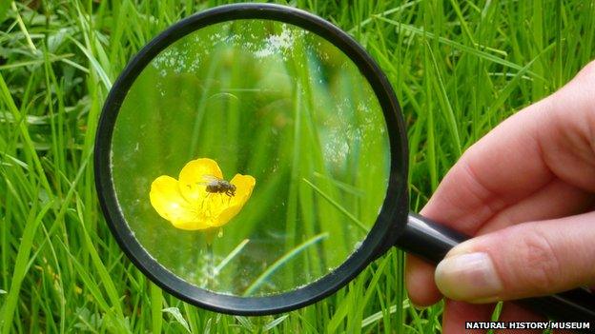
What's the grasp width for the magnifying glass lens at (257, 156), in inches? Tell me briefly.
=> For the magnifying glass lens at (257, 156), the width is 2.6 in.
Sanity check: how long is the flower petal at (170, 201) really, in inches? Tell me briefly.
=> Lengthwise, the flower petal at (170, 201) comes in at around 0.5 in.
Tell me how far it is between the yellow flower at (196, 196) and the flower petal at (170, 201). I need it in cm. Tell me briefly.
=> distance from the yellow flower at (196, 196) to the flower petal at (170, 201) is roughly 0.6 cm
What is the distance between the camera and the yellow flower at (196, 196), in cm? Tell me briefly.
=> The yellow flower at (196, 196) lies at roughly 37.2 cm from the camera.
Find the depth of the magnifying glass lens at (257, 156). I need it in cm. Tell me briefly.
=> Measured from the camera, the magnifying glass lens at (257, 156) is 37.8 cm away.
